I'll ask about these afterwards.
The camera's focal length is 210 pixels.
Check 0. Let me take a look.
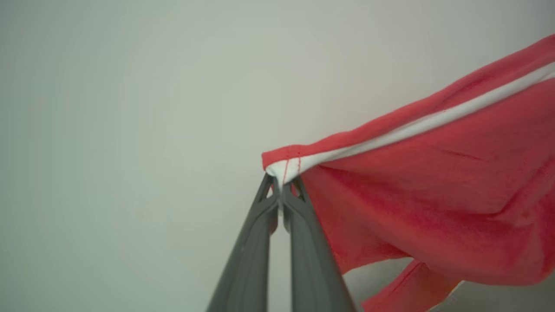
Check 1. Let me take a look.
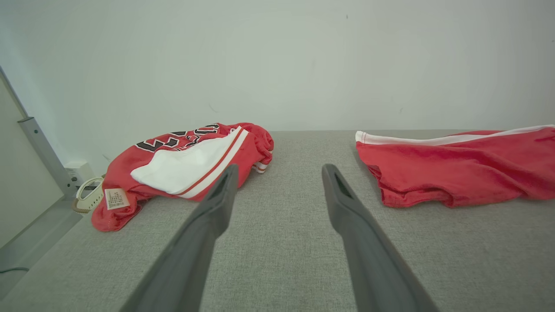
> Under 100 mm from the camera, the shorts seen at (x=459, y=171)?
No
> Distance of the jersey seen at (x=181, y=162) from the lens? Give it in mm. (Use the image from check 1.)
290 mm
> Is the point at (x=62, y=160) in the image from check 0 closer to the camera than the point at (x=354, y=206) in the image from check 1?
No
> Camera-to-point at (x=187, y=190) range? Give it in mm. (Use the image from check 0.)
259 mm
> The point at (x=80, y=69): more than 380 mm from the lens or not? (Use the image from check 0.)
No
